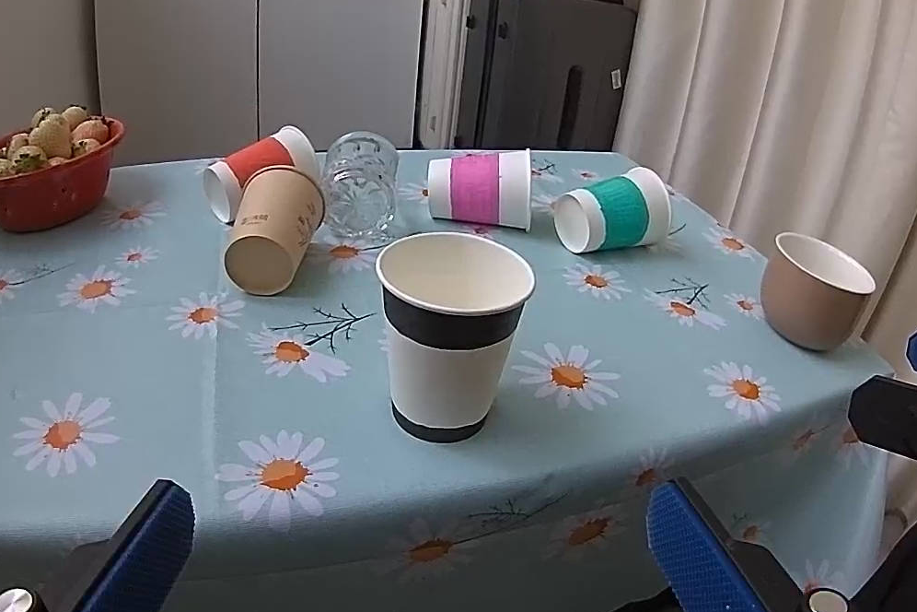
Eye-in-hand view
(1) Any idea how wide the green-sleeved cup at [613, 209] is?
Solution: 6.5cm
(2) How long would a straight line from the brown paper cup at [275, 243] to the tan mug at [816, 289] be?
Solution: 39.9cm
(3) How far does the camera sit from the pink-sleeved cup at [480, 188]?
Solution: 48.6cm
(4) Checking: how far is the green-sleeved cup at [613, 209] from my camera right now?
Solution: 46.4cm
